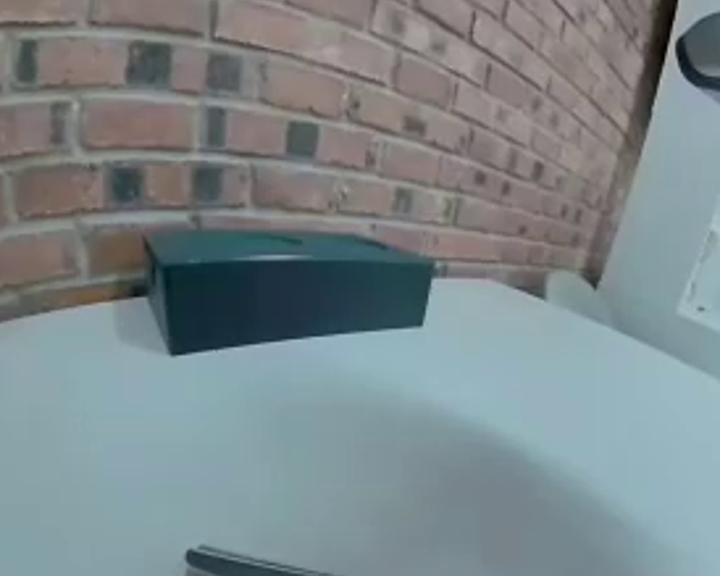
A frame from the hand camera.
1. What's the distance to pixel (x=663, y=285) from the camera position? Give it in cm. Format: JSON
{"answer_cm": 96.3}
2. What's the distance to pixel (x=287, y=440) from the camera position? Give it in cm. Format: JSON
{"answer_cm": 21.5}
3. What's the distance to pixel (x=356, y=303) from the camera position? Give it in cm. Format: JSON
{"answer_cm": 37.9}
4. What's the distance to pixel (x=516, y=72) from the camera position? Give it in cm. Format: JSON
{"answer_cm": 73.1}
